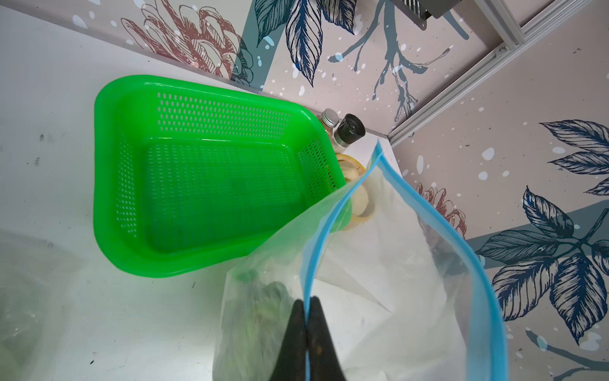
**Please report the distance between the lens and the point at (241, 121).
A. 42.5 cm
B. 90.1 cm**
A

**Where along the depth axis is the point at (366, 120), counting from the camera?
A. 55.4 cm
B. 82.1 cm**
B

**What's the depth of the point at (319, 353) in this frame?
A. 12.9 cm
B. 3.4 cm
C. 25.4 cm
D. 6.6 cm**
D

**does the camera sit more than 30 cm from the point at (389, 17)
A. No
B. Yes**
B

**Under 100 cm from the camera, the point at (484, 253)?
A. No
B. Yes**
B

